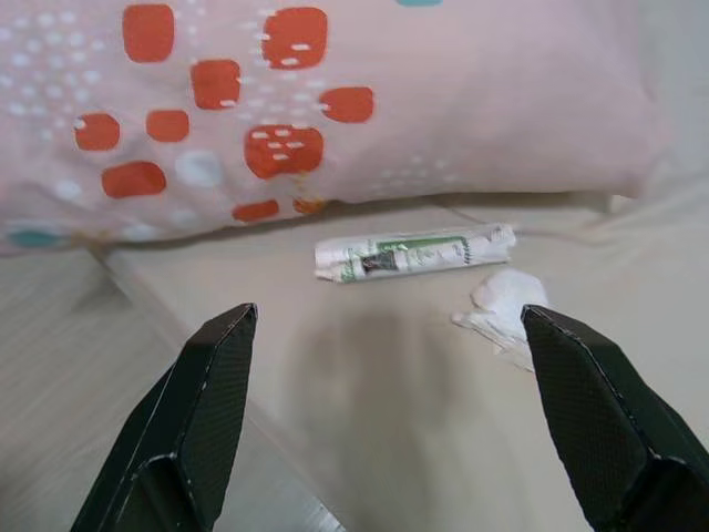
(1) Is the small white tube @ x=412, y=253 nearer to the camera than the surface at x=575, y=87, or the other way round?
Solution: surface at x=575, y=87
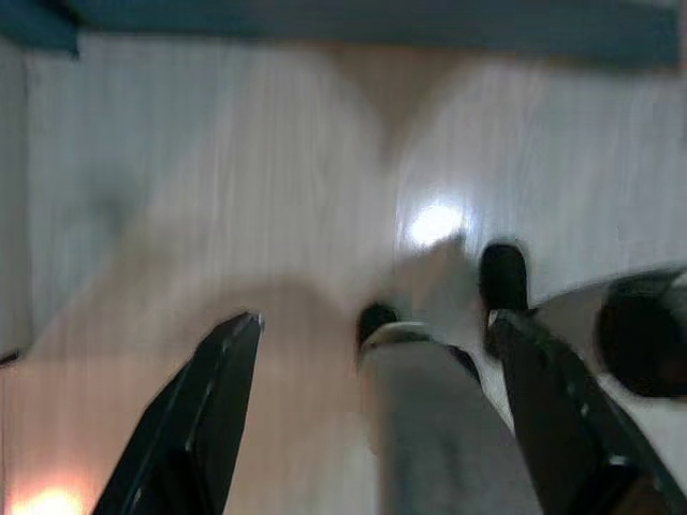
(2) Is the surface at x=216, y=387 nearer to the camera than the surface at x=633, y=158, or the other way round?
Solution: surface at x=216, y=387
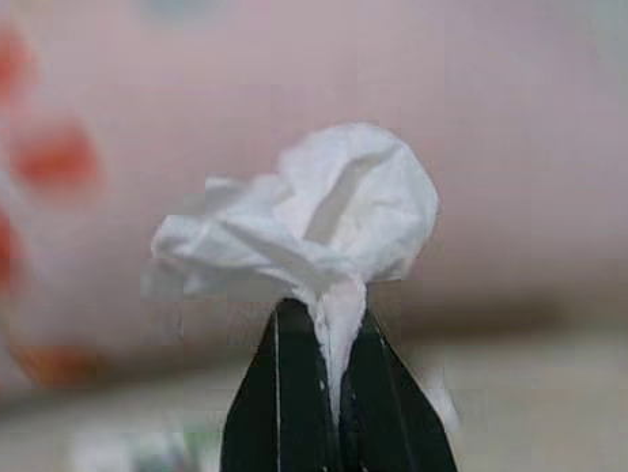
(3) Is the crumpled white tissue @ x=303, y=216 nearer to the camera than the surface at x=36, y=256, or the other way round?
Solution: crumpled white tissue @ x=303, y=216
